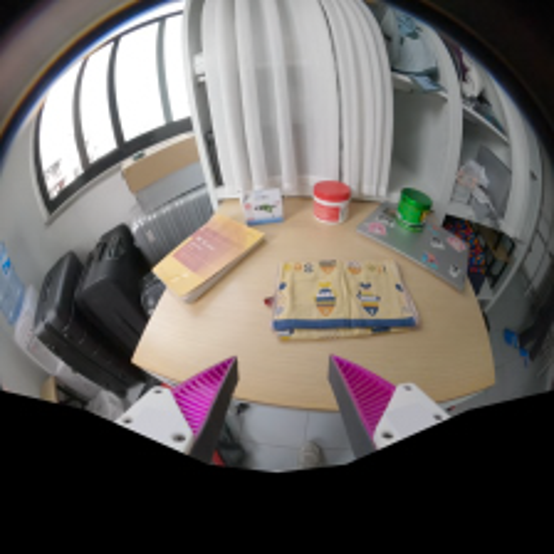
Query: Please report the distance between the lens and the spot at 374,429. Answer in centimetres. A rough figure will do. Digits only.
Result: 7
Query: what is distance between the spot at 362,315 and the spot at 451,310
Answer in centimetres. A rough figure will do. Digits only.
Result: 21
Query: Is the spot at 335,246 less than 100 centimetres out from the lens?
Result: yes
